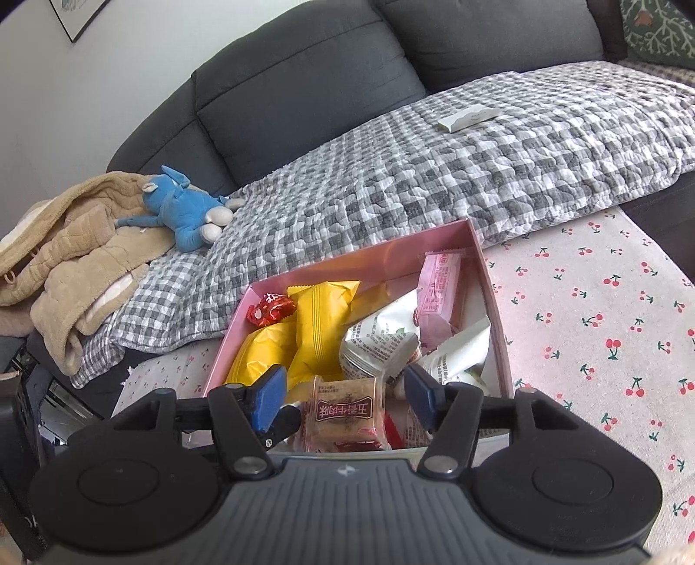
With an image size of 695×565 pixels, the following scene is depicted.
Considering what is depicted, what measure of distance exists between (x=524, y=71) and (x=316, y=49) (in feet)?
1.694

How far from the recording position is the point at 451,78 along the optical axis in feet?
2.033

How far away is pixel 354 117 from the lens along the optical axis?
690mm

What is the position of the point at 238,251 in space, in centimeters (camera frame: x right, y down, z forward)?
(-15.5, -6.4, 45.2)

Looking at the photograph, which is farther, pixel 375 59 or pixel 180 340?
pixel 375 59

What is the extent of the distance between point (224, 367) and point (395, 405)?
0.184 metres

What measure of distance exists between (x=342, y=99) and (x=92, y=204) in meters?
0.793

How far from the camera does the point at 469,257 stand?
0.889 ft

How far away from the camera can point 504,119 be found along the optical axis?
0.329m

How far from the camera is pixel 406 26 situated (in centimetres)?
58.2

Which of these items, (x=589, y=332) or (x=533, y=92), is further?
(x=533, y=92)

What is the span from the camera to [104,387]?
675 mm

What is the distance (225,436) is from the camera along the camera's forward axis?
66 mm

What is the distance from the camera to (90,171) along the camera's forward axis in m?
1.056

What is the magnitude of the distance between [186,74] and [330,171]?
82.6cm

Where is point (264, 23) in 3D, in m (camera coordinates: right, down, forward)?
(-0.258, -0.873, 0.735)

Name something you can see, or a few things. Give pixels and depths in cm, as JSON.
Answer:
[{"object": "pink box", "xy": [484, 280], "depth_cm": 22.1}, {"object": "red label", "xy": [342, 412], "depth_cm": 18.1}, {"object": "blue plush toy", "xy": [182, 208], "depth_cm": 67.6}, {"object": "pink pack", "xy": [439, 296], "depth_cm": 24.5}, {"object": "red candy", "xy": [269, 308], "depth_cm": 33.1}, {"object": "checked quilt", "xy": [478, 160], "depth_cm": 30.2}]

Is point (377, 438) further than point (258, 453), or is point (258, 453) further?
point (377, 438)
